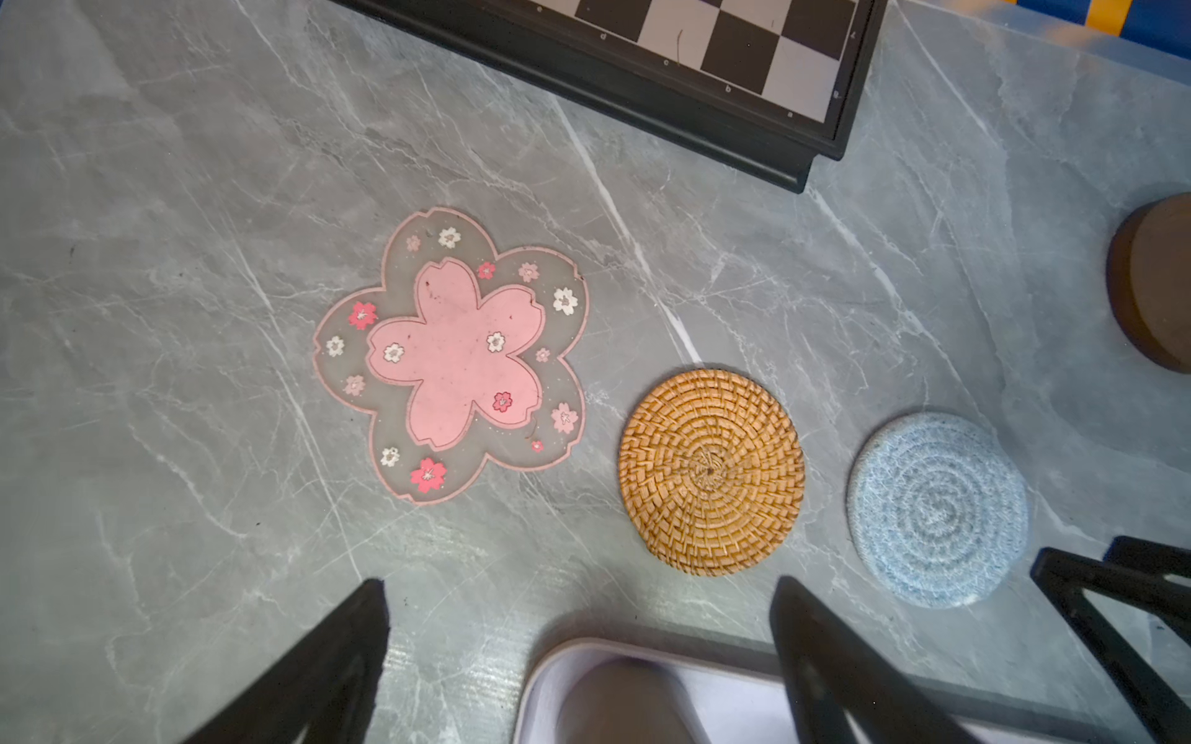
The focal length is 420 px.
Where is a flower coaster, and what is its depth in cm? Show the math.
Position in the image: (440, 349)
Opposite edges: (394, 233), (537, 469)
Apparent span = sqrt((537 - 394)^2 + (469 - 233)^2) = 276 px
Real span ≈ 15.1 cm
Distance from the camera = focal length * real span / apparent span = 420 * 15.1 / 276 = 23.0 cm
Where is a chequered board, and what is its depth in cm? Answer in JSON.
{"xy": [763, 44], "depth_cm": 22.5}
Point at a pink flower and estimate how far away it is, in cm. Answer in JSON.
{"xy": [428, 476], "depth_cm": 22.9}
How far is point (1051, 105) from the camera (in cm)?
27.7
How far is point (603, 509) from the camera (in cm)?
23.6
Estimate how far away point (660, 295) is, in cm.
24.8
